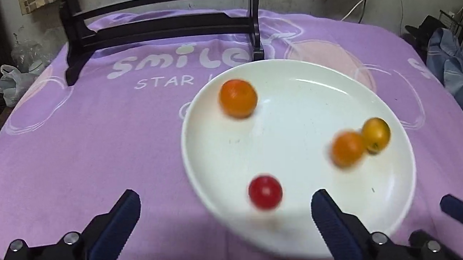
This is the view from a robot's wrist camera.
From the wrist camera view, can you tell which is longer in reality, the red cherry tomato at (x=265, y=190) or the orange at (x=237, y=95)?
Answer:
orange
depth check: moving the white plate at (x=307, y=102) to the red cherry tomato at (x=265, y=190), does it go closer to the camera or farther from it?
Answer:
closer
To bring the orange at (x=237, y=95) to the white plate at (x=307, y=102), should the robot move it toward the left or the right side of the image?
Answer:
right
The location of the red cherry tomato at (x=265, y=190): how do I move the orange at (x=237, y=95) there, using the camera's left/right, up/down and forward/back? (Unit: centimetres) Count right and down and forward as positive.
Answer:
1.9, 8.4, -6.1
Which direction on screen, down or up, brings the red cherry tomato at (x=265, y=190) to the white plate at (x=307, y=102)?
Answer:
up
